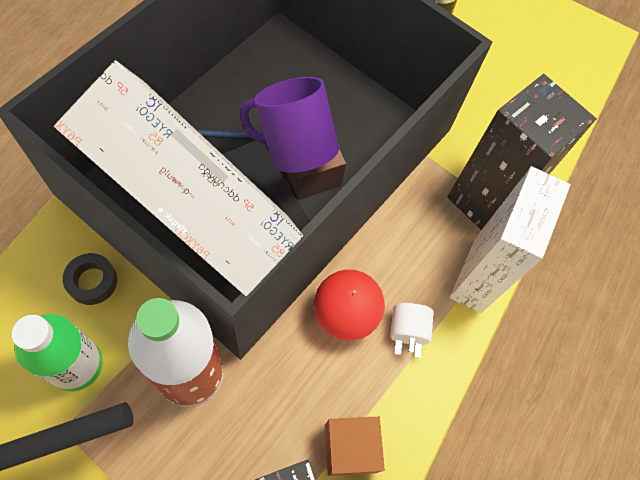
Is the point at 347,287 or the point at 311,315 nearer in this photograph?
the point at 347,287

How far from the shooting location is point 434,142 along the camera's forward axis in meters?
0.774

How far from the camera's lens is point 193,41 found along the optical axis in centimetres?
74.6

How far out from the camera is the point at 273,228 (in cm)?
52.0

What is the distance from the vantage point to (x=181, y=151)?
0.501 m

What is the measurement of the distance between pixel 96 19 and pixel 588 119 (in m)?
1.440

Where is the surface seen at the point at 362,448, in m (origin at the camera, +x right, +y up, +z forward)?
(0.041, -0.201, 0.599)

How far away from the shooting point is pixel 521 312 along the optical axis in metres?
1.424

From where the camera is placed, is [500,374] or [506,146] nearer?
[506,146]

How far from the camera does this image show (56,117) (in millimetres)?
638

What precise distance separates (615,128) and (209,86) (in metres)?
1.257

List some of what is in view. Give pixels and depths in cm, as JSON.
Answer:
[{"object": "mug", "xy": [294, 124], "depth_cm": 62.6}]

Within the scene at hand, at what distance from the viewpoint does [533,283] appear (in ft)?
4.773

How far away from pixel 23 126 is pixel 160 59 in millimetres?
198

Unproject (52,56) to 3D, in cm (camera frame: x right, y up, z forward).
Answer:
(-69.1, 47.4, 160.2)

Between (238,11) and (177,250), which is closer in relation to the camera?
(177,250)

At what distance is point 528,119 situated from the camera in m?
0.599

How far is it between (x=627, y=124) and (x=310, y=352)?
53.21 inches
